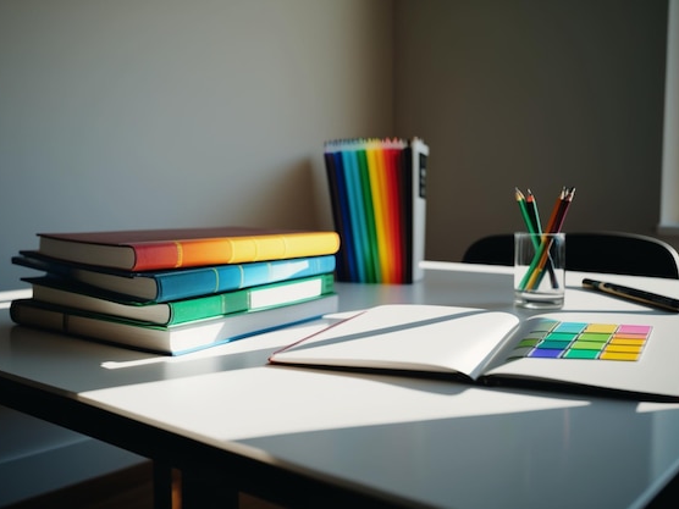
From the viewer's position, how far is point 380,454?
39 centimetres

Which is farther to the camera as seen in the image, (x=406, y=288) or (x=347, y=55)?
(x=347, y=55)

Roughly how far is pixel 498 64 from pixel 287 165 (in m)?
0.80

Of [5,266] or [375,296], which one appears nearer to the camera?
[375,296]

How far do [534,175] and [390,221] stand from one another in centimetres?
120

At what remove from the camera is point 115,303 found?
647 millimetres

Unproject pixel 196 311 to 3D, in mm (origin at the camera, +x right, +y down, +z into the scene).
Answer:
(-137, 55, 641)

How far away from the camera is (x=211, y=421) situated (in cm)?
44

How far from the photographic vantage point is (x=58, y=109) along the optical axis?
1466mm

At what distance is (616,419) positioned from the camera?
449 millimetres

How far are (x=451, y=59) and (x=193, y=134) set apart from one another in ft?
3.44

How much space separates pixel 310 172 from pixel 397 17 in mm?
774

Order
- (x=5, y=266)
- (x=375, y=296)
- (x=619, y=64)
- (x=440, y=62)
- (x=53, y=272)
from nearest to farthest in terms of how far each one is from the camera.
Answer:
(x=53, y=272), (x=375, y=296), (x=5, y=266), (x=619, y=64), (x=440, y=62)

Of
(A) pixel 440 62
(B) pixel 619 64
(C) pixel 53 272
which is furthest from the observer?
(A) pixel 440 62

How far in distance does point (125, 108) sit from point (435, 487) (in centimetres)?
145

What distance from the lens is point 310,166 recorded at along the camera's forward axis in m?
2.14

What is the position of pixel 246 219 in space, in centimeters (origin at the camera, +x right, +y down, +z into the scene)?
(-27, -10, 193)

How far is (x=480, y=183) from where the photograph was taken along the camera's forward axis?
2320mm

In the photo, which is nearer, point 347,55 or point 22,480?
point 22,480

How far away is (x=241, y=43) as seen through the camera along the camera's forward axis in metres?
1.89

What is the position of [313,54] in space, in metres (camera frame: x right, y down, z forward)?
(-0.08, -0.63, 2.13)

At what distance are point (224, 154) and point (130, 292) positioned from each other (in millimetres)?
1256

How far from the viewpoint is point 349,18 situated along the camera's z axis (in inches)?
89.6
